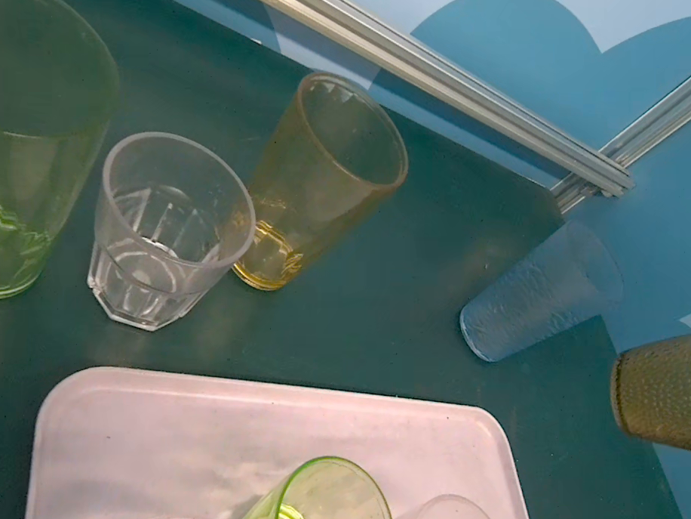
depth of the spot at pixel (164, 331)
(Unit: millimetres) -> 327 millimetres
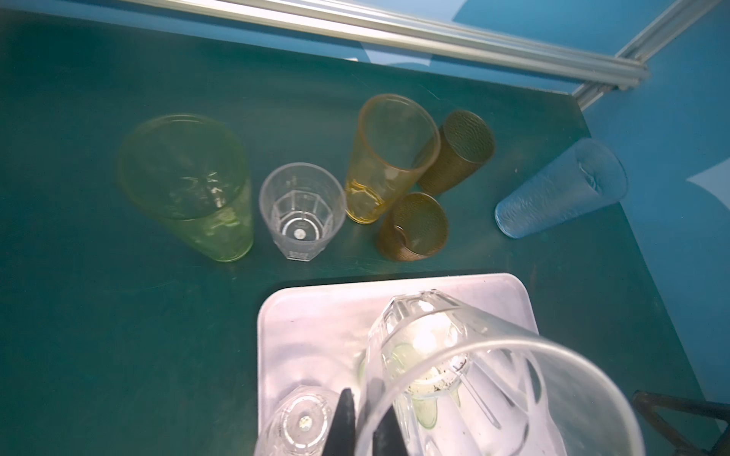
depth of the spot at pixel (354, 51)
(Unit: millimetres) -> 417 millimetres
